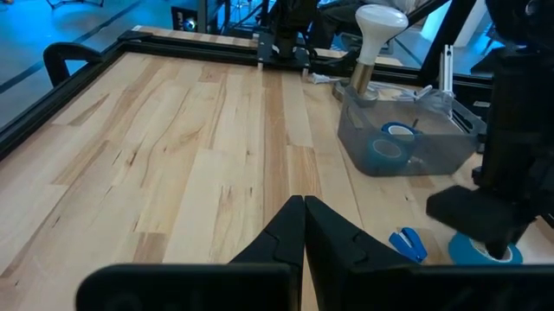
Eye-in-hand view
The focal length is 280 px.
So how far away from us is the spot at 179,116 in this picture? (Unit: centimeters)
46.6
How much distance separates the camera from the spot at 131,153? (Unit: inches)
15.1
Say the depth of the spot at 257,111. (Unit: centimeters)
51.1
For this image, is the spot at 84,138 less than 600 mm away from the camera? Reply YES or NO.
YES.
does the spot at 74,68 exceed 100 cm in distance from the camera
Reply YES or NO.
NO.
